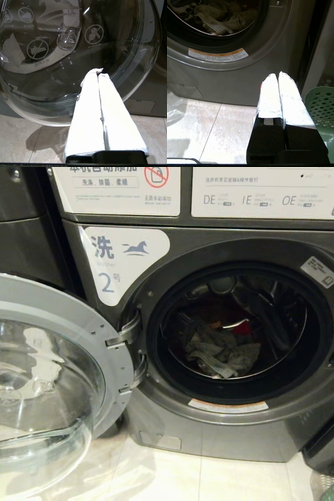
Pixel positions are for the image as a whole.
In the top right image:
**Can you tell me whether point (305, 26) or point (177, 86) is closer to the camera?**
Point (305, 26).

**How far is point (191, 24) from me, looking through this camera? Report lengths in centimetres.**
Approximately 64.0cm.

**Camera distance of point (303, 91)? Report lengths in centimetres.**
Approximately 64.1cm.

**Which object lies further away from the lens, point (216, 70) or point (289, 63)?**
Point (216, 70).

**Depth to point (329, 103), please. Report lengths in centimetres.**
Approximately 55.5cm.

